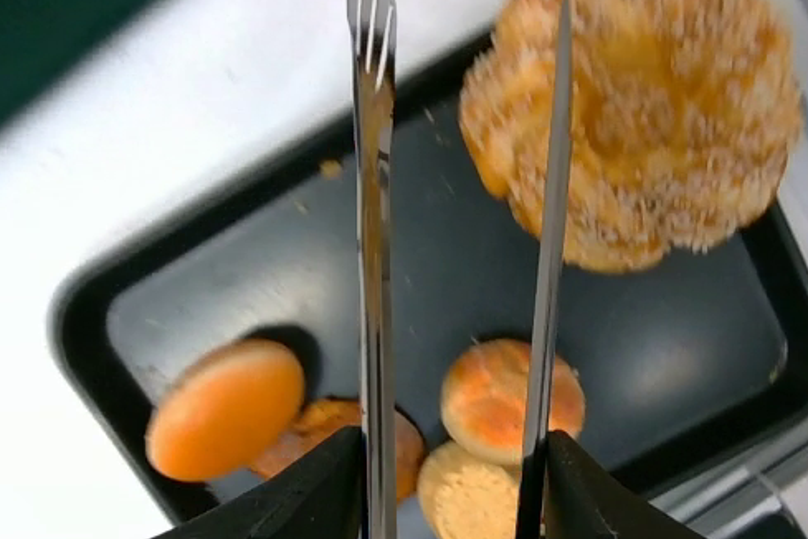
Ignoring left-right and up-down, how far ahead of the fingers along the tool axis is the shallow black rectangular tray near <703, 352>?
14.4 cm.
Please say if the round bun near <688, 121> is on the left or right of the tool.
Right.
Exercise: find the lateral displacement from the fingertips to the shallow black rectangular tray near <703, 352>.
Right: 12.4 cm.
